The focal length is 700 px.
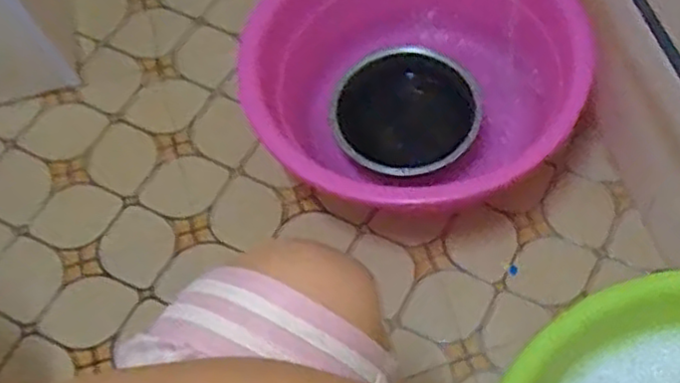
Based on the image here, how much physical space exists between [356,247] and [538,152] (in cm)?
28.3

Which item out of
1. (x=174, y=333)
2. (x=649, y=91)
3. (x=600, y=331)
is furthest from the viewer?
(x=649, y=91)

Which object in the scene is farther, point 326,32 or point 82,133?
point 82,133

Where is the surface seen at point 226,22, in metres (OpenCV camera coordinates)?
(-0.174, -0.273, 1.218)

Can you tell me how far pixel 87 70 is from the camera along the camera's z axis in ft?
3.870

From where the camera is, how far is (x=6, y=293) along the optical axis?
1010 millimetres

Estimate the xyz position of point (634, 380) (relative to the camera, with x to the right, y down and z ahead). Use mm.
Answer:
(225, 145, 496)

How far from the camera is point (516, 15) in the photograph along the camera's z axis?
3.053 ft

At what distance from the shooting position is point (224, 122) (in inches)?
42.70

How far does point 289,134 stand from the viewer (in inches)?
38.57

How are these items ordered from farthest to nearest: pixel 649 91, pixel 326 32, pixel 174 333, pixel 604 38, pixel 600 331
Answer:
1. pixel 326 32
2. pixel 604 38
3. pixel 649 91
4. pixel 600 331
5. pixel 174 333

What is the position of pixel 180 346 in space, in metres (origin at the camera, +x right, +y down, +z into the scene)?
(-0.090, 0.092, 0.432)

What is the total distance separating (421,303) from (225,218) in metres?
0.313

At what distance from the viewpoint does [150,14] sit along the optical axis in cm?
121.0

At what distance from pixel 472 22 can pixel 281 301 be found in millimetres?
741

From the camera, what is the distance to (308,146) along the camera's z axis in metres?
0.984

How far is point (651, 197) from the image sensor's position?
33.92 inches

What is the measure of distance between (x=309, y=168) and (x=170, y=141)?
0.752 feet

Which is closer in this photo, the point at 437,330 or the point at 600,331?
the point at 600,331

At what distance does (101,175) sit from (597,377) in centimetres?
80.6

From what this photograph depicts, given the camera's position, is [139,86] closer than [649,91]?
No

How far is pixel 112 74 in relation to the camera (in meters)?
1.167

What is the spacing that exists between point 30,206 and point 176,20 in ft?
1.206
